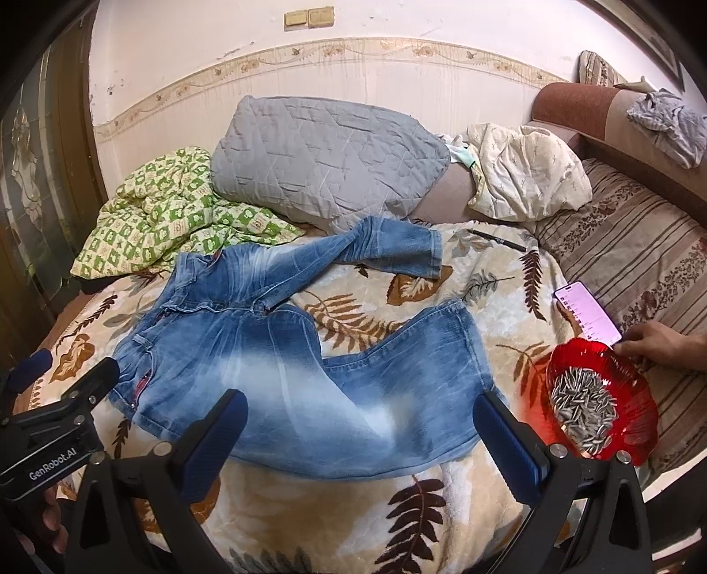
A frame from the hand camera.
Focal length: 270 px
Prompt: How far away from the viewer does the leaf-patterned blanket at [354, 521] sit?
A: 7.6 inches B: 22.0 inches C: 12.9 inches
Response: A: 7.6 inches

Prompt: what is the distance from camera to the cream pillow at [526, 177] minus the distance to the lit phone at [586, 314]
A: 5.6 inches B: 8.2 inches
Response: B: 8.2 inches

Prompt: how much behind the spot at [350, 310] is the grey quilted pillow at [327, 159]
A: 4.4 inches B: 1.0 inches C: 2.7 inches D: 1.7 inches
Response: A: 4.4 inches

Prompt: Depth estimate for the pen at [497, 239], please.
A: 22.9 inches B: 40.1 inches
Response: A: 22.9 inches

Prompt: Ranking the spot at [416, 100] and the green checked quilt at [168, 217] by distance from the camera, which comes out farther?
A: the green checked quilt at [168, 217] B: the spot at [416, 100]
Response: B: the spot at [416, 100]

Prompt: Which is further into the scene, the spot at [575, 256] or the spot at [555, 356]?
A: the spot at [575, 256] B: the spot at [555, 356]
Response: A: the spot at [575, 256]

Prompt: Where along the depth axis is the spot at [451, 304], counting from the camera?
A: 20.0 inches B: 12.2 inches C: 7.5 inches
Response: B: 12.2 inches

